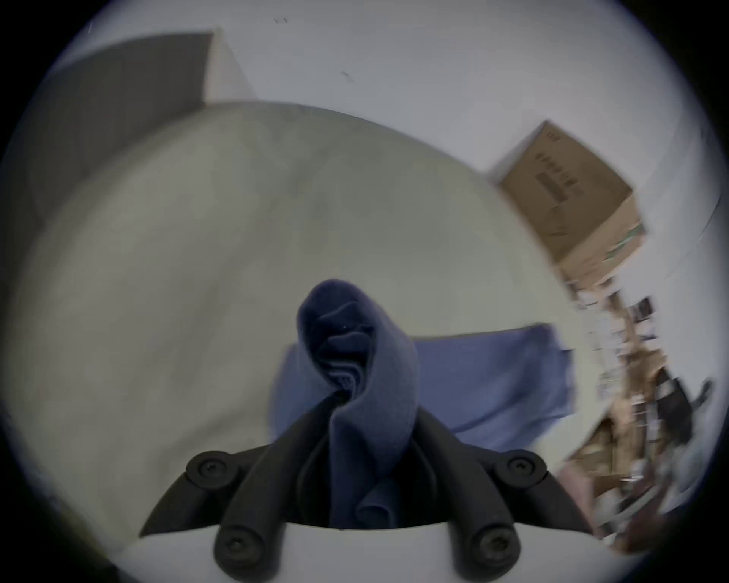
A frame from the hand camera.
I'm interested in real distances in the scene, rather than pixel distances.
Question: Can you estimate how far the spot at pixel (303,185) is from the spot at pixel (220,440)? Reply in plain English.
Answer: ~0.328 m

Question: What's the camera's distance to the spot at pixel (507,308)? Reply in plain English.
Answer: It's roughly 0.341 m from the lens.

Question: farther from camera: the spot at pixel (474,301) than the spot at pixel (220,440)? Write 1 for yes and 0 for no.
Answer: 1

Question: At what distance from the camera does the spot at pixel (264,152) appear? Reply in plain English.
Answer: Estimated at 0.318 m.

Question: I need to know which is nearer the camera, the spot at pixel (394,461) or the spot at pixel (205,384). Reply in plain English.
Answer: The spot at pixel (394,461) is nearer the lens.

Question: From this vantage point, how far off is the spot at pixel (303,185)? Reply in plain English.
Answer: That's 0.294 m.

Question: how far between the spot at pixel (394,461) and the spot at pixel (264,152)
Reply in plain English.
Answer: approx 0.455 m

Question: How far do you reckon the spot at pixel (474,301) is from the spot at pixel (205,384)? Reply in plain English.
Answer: Around 0.344 m, point to point.

